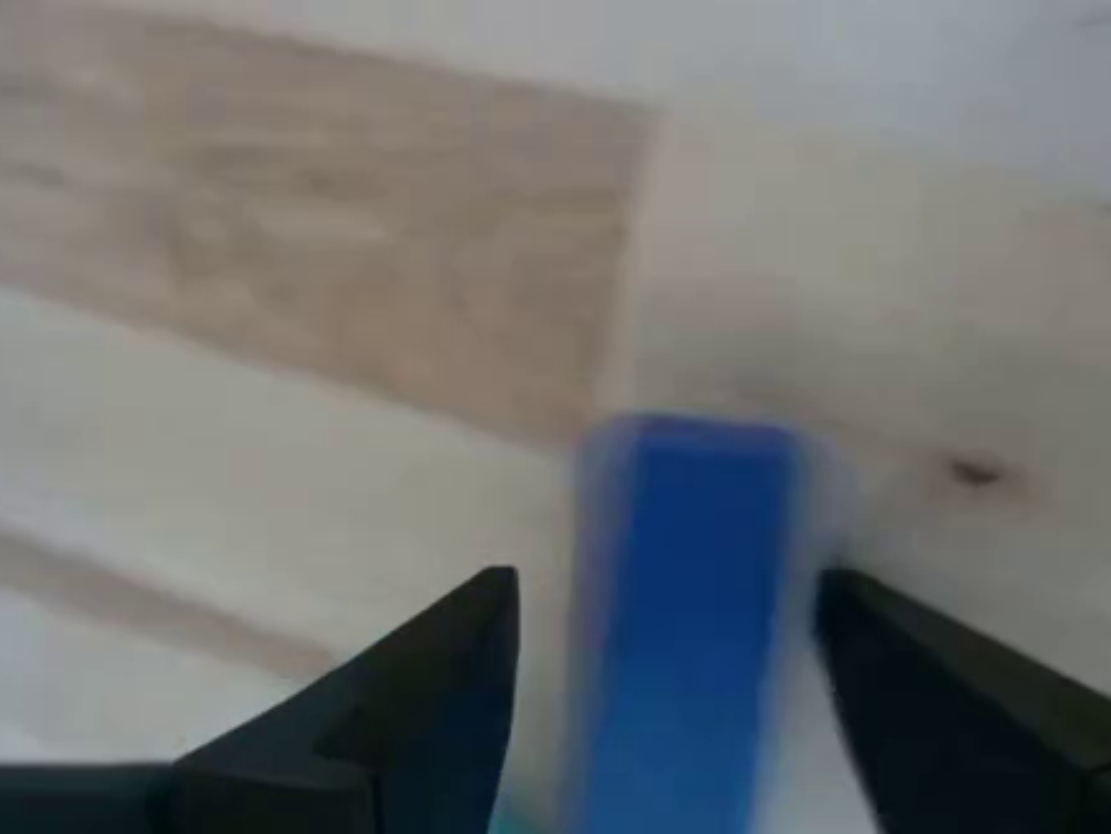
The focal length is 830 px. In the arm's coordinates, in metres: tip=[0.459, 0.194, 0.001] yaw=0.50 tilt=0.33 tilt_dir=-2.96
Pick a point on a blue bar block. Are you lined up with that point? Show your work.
Blue bar block: pixel (697, 484)
Going straight down, the gripper lands at: (685, 605)
Gap right in the picture ≈ 0.002 m
Gap up in the picture ≈ 0.019 m
Picture right, in the arm's axes = (cos(yaw), sin(yaw)) = (cos(0.50), sin(0.50)) = (0.878, 0.479)
Picture up, in the arm's axes = (-sin(yaw), cos(yaw)) = (-0.479, 0.878)
Move = gap right × picture right + gap up × picture up = 0.002 × (0.878, 0.479) + 0.019 × (-0.479, 0.878) = (-0.007, 0.018) m
Goal = tip + move = (0.459, 0.194) + (-0.007, 0.018) = (0.452, 0.212) m
Distance to move = √((-0.007)² + 0.018²) = 0.019 m
Lined up (within 0.02 m)? 0.019 < 0.02, so yes
